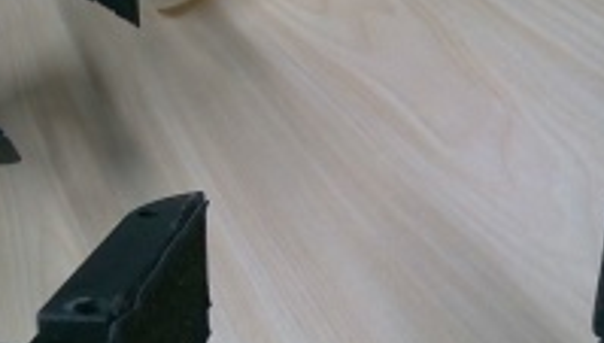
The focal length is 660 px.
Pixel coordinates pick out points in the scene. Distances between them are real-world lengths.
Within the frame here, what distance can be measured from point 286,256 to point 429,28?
12.1 centimetres

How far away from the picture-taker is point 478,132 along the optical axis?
24.7 centimetres

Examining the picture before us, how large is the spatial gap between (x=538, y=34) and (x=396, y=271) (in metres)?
0.117

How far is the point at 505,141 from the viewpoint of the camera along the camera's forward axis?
0.240 metres

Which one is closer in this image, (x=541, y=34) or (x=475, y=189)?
(x=475, y=189)

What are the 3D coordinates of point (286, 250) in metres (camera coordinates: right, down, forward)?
(-0.005, 0.030, 0.250)

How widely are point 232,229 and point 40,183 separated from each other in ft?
0.398

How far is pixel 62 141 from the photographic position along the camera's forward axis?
348 mm

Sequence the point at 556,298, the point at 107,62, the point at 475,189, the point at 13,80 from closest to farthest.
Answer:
the point at 556,298 < the point at 475,189 < the point at 107,62 < the point at 13,80

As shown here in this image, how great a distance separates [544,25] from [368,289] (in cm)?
13.2

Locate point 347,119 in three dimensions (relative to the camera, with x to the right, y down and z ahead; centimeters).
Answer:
(2.0, -2.1, 27.8)

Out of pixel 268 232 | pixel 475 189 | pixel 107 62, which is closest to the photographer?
pixel 475 189

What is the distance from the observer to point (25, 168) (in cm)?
34.5

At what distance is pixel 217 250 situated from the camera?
264 millimetres

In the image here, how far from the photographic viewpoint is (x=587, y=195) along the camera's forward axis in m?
0.214

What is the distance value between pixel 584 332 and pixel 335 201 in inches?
4.02

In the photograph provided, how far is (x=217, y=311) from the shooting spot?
0.247 m

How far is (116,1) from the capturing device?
275 mm

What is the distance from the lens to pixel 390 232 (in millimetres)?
236

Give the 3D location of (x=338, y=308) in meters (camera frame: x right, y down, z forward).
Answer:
(0.013, 0.047, 0.226)

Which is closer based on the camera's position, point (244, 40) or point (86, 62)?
point (244, 40)

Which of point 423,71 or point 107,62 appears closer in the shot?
point 423,71

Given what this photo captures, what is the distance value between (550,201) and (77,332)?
185 mm
